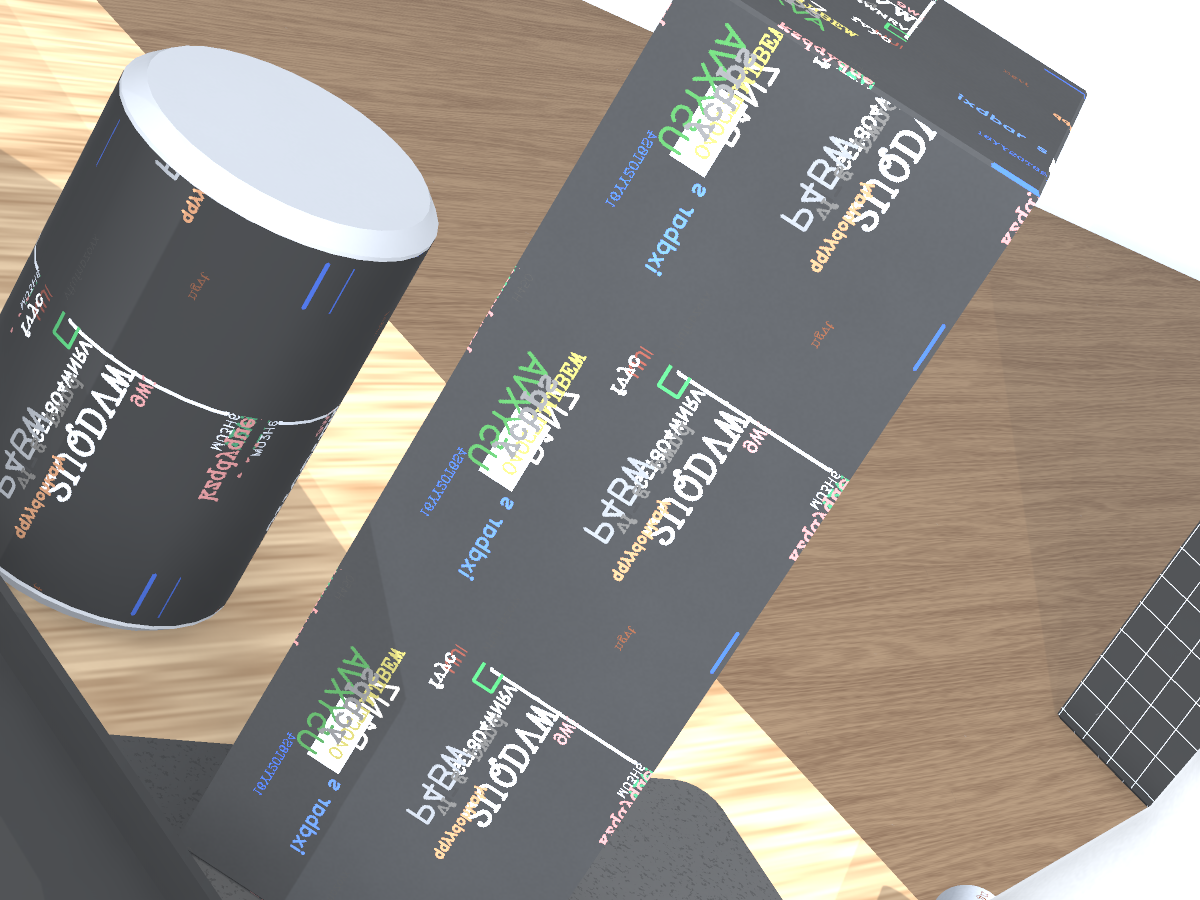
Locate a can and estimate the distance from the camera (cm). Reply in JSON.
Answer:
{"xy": [192, 331], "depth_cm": 62.8}

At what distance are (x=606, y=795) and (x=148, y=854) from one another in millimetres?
91

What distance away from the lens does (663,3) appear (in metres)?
4.159

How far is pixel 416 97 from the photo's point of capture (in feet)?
11.669

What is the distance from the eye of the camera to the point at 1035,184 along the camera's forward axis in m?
0.527

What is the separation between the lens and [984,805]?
2.851m

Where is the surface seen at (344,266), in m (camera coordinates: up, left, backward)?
(0.037, 0.052, -0.626)

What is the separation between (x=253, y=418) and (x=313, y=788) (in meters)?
0.085

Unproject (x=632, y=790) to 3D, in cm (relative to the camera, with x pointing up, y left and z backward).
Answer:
(-6.5, -0.6, -58.3)

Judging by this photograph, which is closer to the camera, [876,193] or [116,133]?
[876,193]

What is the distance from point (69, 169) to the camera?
838mm

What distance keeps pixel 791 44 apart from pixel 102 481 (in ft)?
0.643

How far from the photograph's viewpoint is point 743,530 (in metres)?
0.559

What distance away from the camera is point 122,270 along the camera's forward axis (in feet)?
2.060

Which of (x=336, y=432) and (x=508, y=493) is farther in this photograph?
(x=336, y=432)

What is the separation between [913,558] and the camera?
10.555 ft

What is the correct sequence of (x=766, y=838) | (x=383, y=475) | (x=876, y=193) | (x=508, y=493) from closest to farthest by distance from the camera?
(x=876, y=193)
(x=508, y=493)
(x=766, y=838)
(x=383, y=475)

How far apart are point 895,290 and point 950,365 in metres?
3.213
